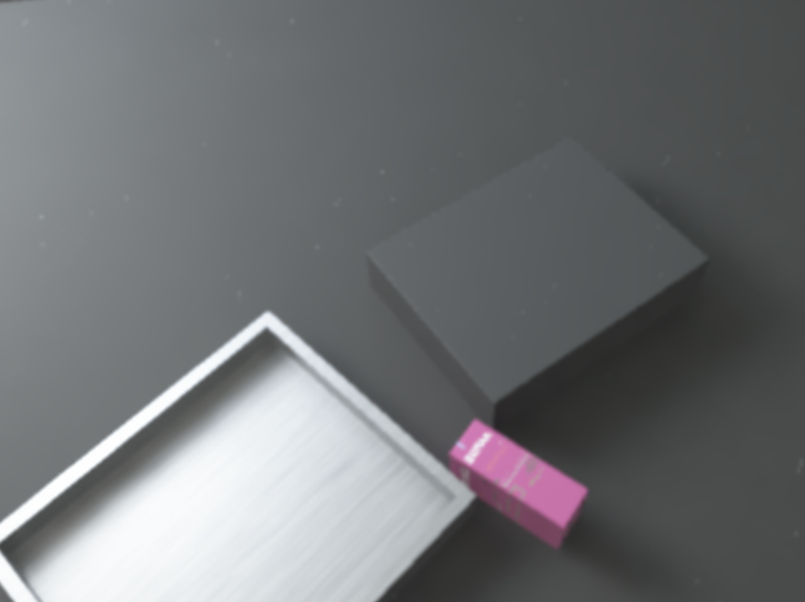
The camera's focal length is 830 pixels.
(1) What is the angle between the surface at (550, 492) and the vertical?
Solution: approximately 90 degrees
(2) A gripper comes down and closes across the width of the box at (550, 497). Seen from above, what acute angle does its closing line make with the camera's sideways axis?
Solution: approximately 50 degrees
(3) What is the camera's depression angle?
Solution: approximately 56 degrees
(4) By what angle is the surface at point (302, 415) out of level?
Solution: approximately 0 degrees
